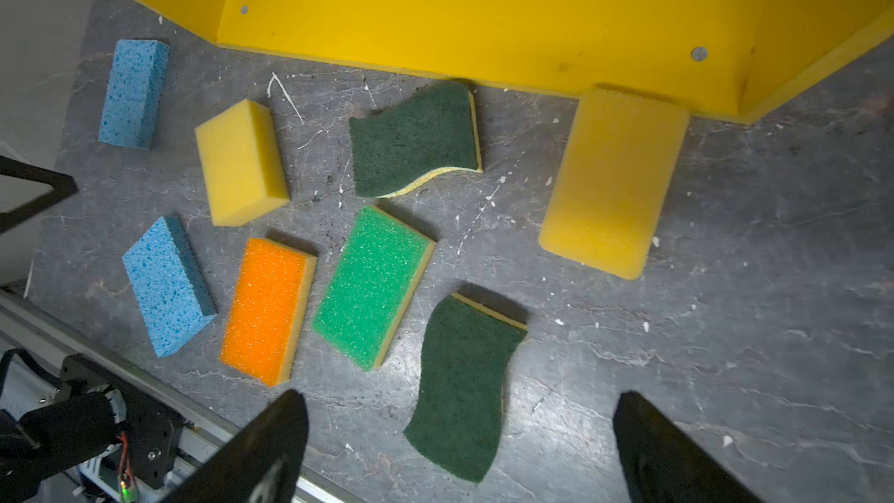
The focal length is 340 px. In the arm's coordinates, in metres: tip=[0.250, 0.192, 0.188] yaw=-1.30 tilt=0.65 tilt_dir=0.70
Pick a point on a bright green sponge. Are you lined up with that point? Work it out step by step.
Bright green sponge: at (387, 253)
Going straight down, the gripper lands at: (527, 306)
Offset right in the picture ≈ -0.112 m
Offset up in the picture ≈ 0.039 m
Picture right, in the arm's axes = (cos(yaw), sin(yaw)) = (cos(-1.30), sin(-1.30)) = (0.267, -0.964)
Picture up, in the arm's axes = (-sin(yaw), cos(yaw)) = (0.964, 0.267)
Move = offset right * picture right + offset up * picture up = -0.112 * (0.267, -0.964) + 0.039 * (0.964, 0.267) = (0.008, 0.118) m
Goal = tip + move = (0.250, 0.192) + (0.008, 0.118) = (0.258, 0.310) m
Length of the move = sqrt(0.008^2 + 0.118^2) = 0.118 m
Lined up (within 0.02 m)? 0.118 >= 0.02, so no
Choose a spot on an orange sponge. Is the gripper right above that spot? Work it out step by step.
Orange sponge: at (277, 271)
Going straight down, the gripper lands at: (527, 306)
Offset right in the picture ≈ -0.226 m
Offset up in the picture ≈ 0.023 m
Picture right, in the arm's axes = (cos(yaw), sin(yaw)) = (cos(-1.30), sin(-1.30)) = (0.267, -0.964)
Picture up, in the arm's axes = (-sin(yaw), cos(yaw)) = (0.964, 0.267)
Move = offset right * picture right + offset up * picture up = -0.226 * (0.267, -0.964) + 0.023 * (0.964, 0.267) = (-0.038, 0.224) m
Goal = tip + move = (0.250, 0.192) + (-0.038, 0.224) = (0.212, 0.416) m
Length of the move = sqrt((-0.038)^2 + 0.224^2) = 0.227 m
Lined up (within 0.02 m)? 0.227 >= 0.02, so no
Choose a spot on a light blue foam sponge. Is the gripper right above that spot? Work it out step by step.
Light blue foam sponge: at (162, 269)
Going straight down, the gripper lands at: (527, 306)
Offset right in the picture ≈ -0.386 m
Offset up in the picture ≈ 0.023 m
Picture right, in the arm's axes = (cos(yaw), sin(yaw)) = (cos(-1.30), sin(-1.30)) = (0.267, -0.964)
Picture up, in the arm's axes = (-sin(yaw), cos(yaw)) = (0.964, 0.267)
Move = offset right * picture right + offset up * picture up = -0.386 * (0.267, -0.964) + 0.023 * (0.964, 0.267) = (-0.081, 0.378) m
Goal = tip + move = (0.250, 0.192) + (-0.081, 0.378) = (0.169, 0.570) m
Length of the move = sqrt((-0.081)^2 + 0.378^2) = 0.387 m
Lined up (within 0.02 m)? 0.387 >= 0.02, so no
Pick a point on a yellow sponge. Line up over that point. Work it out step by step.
Yellow sponge: at (246, 185)
Going straight down, the gripper lands at: (527, 306)
Offset right in the picture ≈ -0.255 m
Offset up in the picture ≈ 0.098 m
Picture right, in the arm's axes = (cos(yaw), sin(yaw)) = (cos(-1.30), sin(-1.30)) = (0.267, -0.964)
Picture up, in the arm's axes = (-sin(yaw), cos(yaw)) = (0.964, 0.267)
Move = offset right * picture right + offset up * picture up = -0.255 * (0.267, -0.964) + 0.098 * (0.964, 0.267) = (0.026, 0.272) m
Goal = tip + move = (0.250, 0.192) + (0.026, 0.272) = (0.276, 0.464) m
Length of the move = sqrt(0.026^2 + 0.272^2) = 0.273 m
Already lined up (within 0.02 m)? 0.273 >= 0.02, so no
